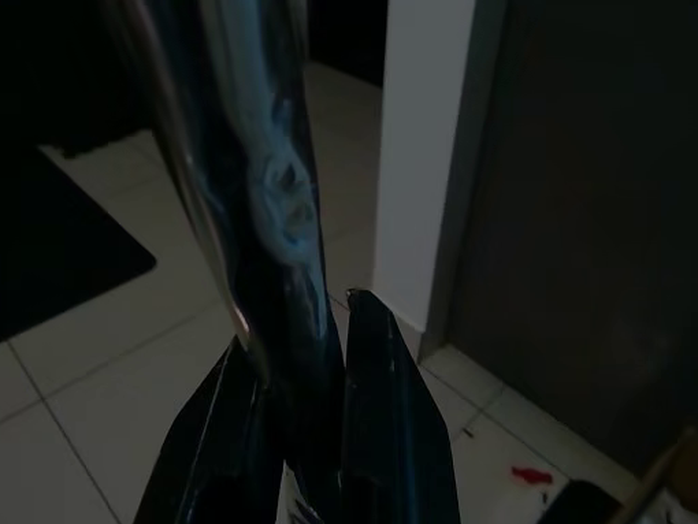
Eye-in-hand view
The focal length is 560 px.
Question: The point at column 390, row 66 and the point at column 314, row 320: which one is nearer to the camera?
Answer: the point at column 314, row 320

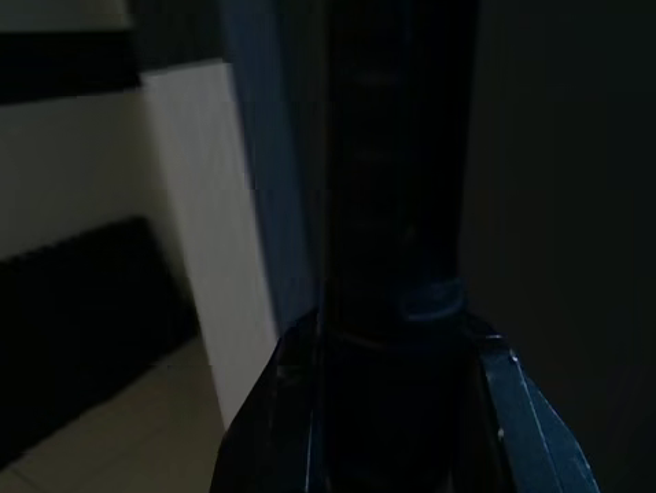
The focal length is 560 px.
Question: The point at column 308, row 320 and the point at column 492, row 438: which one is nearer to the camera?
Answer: the point at column 492, row 438

